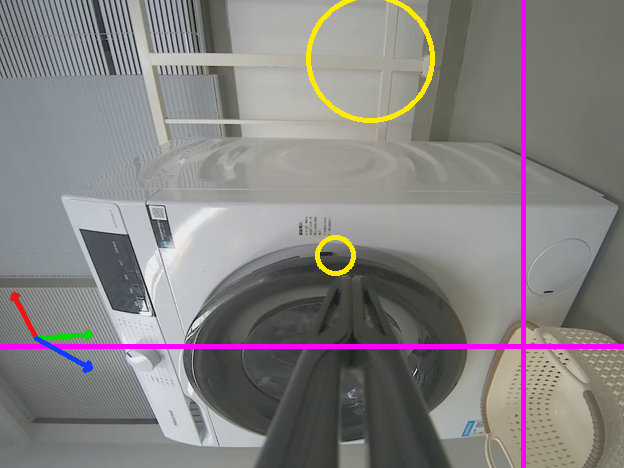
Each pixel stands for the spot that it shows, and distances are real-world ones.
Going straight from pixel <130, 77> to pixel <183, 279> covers 85.9 centimetres.
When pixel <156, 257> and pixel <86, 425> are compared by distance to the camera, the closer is pixel <156, 257>.
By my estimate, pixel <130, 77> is 100.1 centimetres from the camera.
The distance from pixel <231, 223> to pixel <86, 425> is 199.1 centimetres.
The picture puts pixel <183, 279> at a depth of 44.3 centimetres.
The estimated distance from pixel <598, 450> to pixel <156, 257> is 54.7 centimetres.
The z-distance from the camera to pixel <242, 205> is 39.7 centimetres.
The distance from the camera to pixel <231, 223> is 40.4 centimetres.
